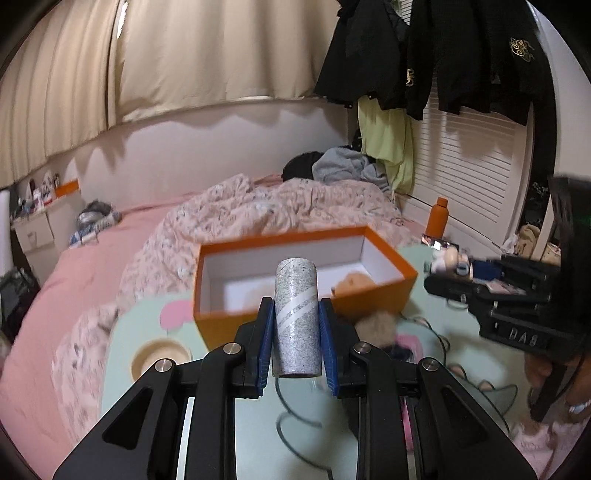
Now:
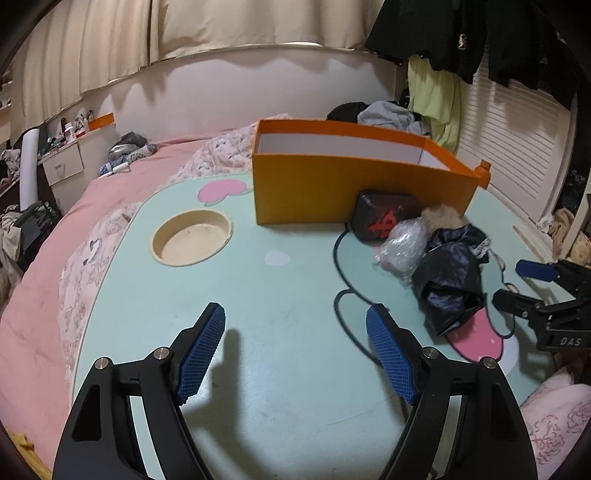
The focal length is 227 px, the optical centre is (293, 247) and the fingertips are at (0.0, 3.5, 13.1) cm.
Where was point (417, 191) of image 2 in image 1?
[351, 309]
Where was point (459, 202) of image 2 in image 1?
[395, 302]
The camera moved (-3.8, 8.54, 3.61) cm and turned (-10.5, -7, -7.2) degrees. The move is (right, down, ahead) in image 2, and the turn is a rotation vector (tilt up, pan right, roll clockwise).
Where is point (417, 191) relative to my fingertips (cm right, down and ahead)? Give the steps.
In image 1: (351, 309)
Lens distortion: too large to triangulate
Depth ≈ 18.6 cm
Right of the camera ≈ 11.7 cm
Down from the camera ≈ -5.3 cm
Offset = (right, down, depth) − fingertips = (11.7, -5.3, 18.6) − (0.0, 3.5, 13.1) = (11.7, -8.8, 5.5) cm
Between the fingers? no
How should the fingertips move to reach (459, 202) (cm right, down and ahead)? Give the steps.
In image 1: (395, 302)
Lens distortion: too large to triangulate
Depth ≈ 19.8 cm
Right of the camera ≈ 18.3 cm
Down from the camera ≈ -5.0 cm
Offset = (right, down, depth) − fingertips = (18.3, -5.0, 19.8) − (0.0, 3.5, 13.1) = (18.3, -8.5, 6.7) cm
Between the fingers? no
